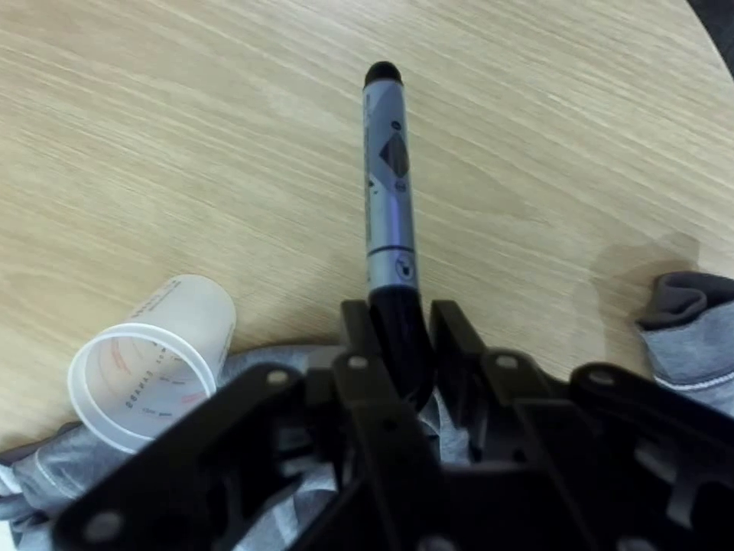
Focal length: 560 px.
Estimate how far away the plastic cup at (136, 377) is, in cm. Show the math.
Physical size ≈ 13.0 cm
Edges: (81, 420), (233, 304)
Size in pixels = sqrt((233 - 81)^2 + (420 - 304)^2) = 191 px
Depth = focal length * physical size / size in pixels = 560 * 13.0 / 191 = 38.1 cm
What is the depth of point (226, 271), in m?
0.424
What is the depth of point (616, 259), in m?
0.378
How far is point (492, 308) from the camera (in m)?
0.405
